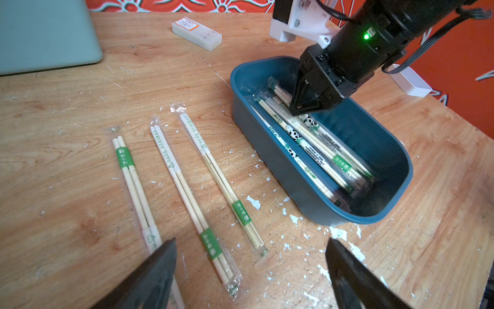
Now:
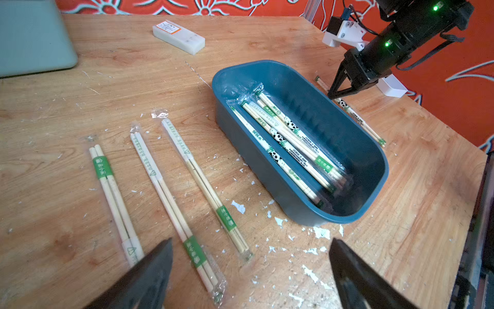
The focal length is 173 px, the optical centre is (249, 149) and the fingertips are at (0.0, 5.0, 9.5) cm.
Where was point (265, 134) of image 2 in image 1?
[280, 131]
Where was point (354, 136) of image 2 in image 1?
[375, 135]
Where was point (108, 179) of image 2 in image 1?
[129, 169]
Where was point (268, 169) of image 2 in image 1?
[284, 165]
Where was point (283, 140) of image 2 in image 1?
[300, 137]
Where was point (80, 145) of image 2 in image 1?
[104, 135]
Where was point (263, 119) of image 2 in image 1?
[279, 115]
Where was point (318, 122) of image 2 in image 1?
[336, 120]
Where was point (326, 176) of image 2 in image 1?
[344, 176]
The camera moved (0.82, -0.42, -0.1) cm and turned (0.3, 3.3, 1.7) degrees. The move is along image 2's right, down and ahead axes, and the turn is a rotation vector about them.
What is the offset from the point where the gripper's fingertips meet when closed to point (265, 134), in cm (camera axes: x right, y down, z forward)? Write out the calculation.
Same point in image 1: (280, 131)
Lens distortion: small
Without the rotation = (280, 131) rotated by (-0.3, -3.3, -1.7) degrees = (269, 131)
Disparity in x = 269 - 265 = 4 px, too small to triangulate
Depth ≈ 29.0 cm
Right of the camera = (x - centre x) × depth / focal length = (265 - 249) × 29.0 / 173 = 2.7 cm
Down from the camera = (y - centre y) × depth / focal length = (134 - 149) × 29.0 / 173 = -2.5 cm
From the fingertips = (right, down, depth) - fingertips = (2.7, -2.5, 29.0) - (0.0, 5.0, 9.5) = (2.7, -7.5, 19.5) cm
Is that point where the fingertips would close? no
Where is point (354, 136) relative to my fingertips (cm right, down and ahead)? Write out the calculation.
Same point in image 1: (375, 135)
Lens distortion: small
Without the rotation = (375, 135) rotated by (-0.3, -3.3, -1.7) degrees = (360, 133)
Disparity in x = 360 - 354 = 6 px, too small to triangulate
Depth ≈ 26.5 cm
Right of the camera ≈ 16.2 cm
Down from the camera ≈ -1.8 cm
From the fingertips = (right, down, depth) - fingertips = (16.2, -1.8, 26.5) - (0.0, 5.0, 9.5) = (16.2, -6.8, 17.0) cm
Is that point where the fingertips would close? no
